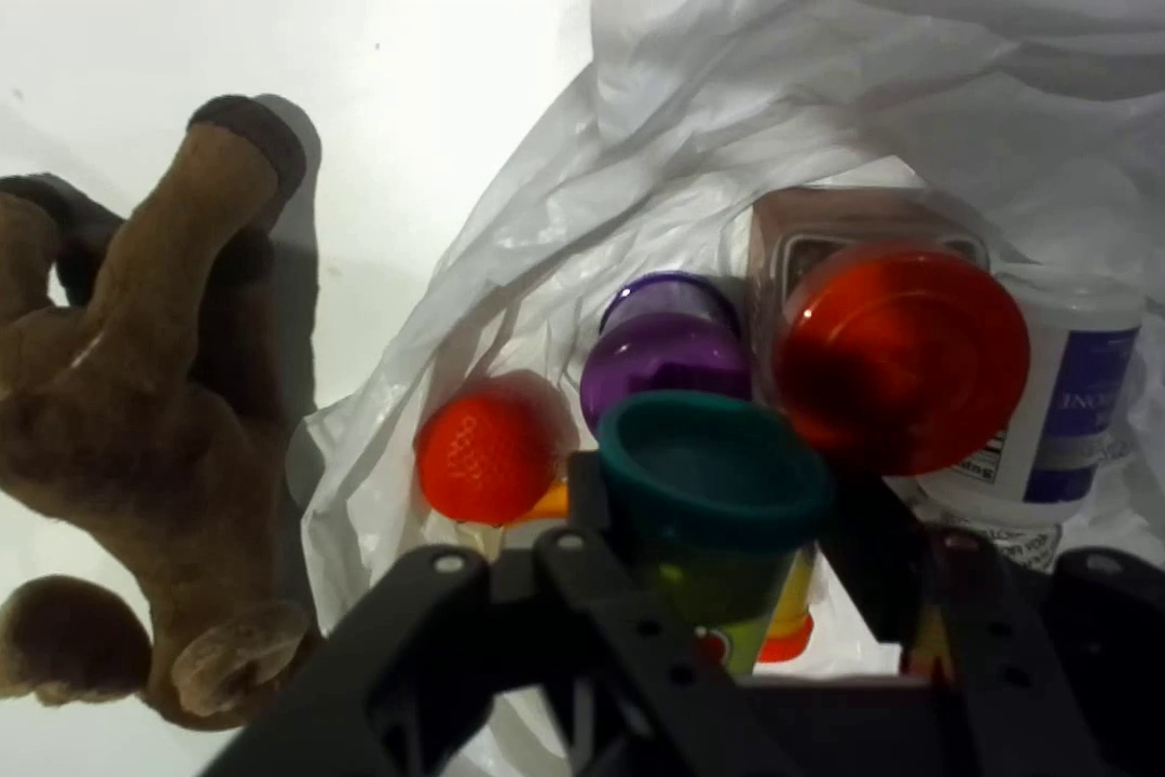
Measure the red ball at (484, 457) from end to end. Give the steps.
Real size ≈ 4.3 cm
Opposite edges: (416, 457), (554, 457)
Size in pixels = 554 − 416 = 138 px
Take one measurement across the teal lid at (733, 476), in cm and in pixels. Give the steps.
Real size ≈ 4.5 cm
Opposite edges: (600, 444), (831, 501)
Size in pixels = √((831 − 600)² + (501 − 444)²) = 238 px
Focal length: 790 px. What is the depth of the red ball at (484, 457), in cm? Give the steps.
Distance from the camera = focal length × real size ÷ size in pixels = 790 × 4.3 ÷ 138 = 24.6 cm
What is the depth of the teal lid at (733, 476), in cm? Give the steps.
Distance from the camera = focal length × real size ÷ size in pixels = 790 × 4.5 ÷ 238 = 14.9 cm
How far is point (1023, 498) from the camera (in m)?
0.212
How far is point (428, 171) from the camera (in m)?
0.251
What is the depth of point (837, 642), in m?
0.285
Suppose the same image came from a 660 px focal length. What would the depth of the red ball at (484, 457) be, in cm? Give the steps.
Distance from the camera = focal length × real size ÷ size in pixels = 660 × 4.3 ÷ 138 = 20.6 cm
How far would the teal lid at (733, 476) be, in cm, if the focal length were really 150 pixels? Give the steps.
Distance from the camera = focal length × real size ÷ size in pixels = 150 × 4.5 ÷ 238 = 2.8 cm
